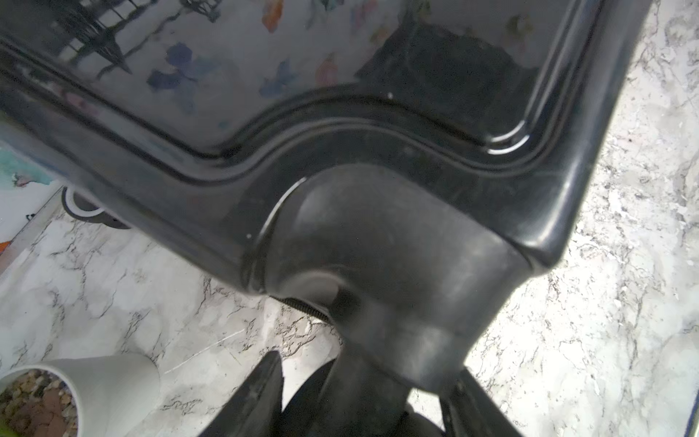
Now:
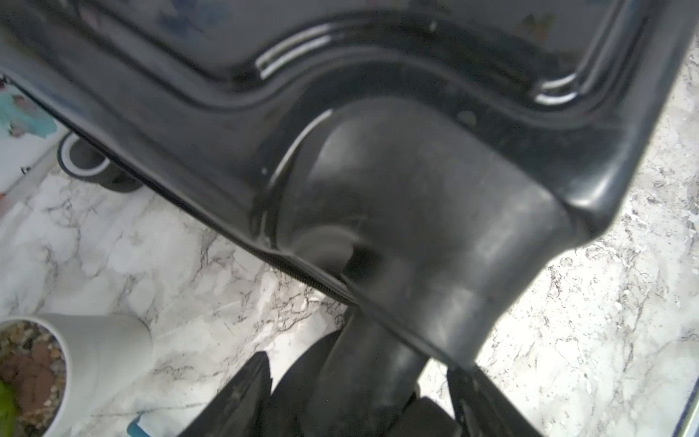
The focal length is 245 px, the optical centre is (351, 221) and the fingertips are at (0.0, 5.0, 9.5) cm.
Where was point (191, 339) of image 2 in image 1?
[198, 371]
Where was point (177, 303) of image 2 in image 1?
[182, 336]
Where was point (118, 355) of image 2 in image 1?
[127, 395]
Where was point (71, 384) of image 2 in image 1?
[83, 428]
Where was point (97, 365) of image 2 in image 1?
[107, 407]
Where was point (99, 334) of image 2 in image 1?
[107, 375]
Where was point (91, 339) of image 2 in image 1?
[100, 382]
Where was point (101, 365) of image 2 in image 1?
[110, 406]
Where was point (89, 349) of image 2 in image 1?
[98, 391]
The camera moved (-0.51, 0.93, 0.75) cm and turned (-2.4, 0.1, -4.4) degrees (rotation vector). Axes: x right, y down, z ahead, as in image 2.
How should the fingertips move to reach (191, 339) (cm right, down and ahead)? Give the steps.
Match in image 1: (198, 371)
Lens distortion: small
Corrected for the turn = (198, 371) rotated by (2.4, -0.1, 4.4) degrees = (191, 346)
Parallax in y = 346 - 339 = 7 px, too small to triangulate
Estimated depth ≈ 25.4 cm
Right of the camera ≈ -16.7 cm
Down from the camera ≈ 11.4 cm
From the fingertips = (right, down, depth) - fingertips = (-16.7, 11.4, 25.4) - (0.0, 5.0, 9.5) = (-16.7, 6.4, 15.9) cm
Would the fingertips close on that exact spot? no
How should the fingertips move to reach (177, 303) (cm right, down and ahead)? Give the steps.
Match in image 1: (182, 336)
Lens distortion: small
Corrected for the turn = (182, 336) rotated by (2.4, -0.1, 4.4) degrees = (177, 311)
Parallax in y = 311 - 303 = 8 px, too small to triangulate
Estimated depth ≈ 26.0 cm
Right of the camera ≈ -18.6 cm
Down from the camera ≈ 8.2 cm
From the fingertips = (right, down, depth) - fingertips = (-18.6, 8.2, 26.0) - (0.0, 5.0, 9.5) = (-18.6, 3.2, 16.5) cm
Would the fingertips close on that exact spot? no
